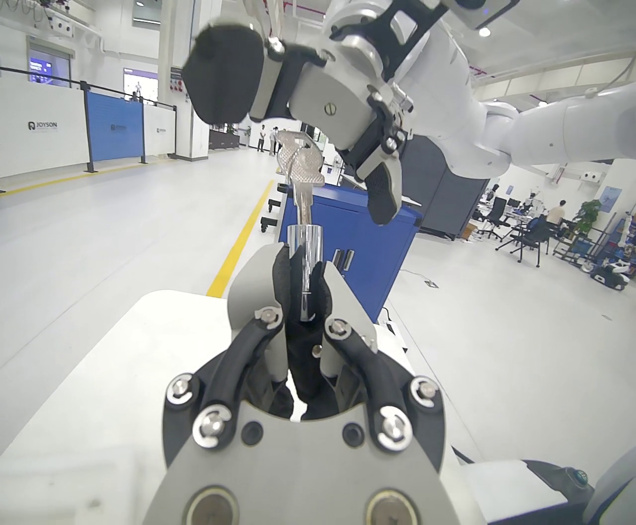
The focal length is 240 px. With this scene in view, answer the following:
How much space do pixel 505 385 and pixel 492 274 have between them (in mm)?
2177

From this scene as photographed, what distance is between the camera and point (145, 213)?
242.7 centimetres

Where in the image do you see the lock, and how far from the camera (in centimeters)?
[306, 237], 12.8 centimeters

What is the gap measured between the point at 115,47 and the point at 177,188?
13.619ft

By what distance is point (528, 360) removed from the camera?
1.60m

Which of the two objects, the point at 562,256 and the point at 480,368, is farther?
the point at 562,256

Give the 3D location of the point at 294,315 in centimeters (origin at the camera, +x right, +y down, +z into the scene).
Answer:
(-0.5, 2.6, 12.4)

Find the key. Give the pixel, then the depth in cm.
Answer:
(302,174), 12.9 cm

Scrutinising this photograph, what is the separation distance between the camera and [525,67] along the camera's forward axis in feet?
14.64

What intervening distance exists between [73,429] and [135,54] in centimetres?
714.6

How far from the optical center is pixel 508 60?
15.327 ft

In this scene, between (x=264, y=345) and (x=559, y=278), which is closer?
(x=264, y=345)

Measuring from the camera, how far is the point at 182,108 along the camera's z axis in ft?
15.70

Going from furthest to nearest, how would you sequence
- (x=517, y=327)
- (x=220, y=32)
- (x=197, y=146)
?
(x=197, y=146) → (x=517, y=327) → (x=220, y=32)

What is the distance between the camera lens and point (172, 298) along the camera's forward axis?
1.752 ft

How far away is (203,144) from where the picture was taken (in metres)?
5.54

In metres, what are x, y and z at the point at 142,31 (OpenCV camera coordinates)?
(-3.346, -4.853, 4.416)

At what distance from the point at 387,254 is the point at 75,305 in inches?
64.09

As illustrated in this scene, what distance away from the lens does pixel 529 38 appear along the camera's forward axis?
12.141 ft
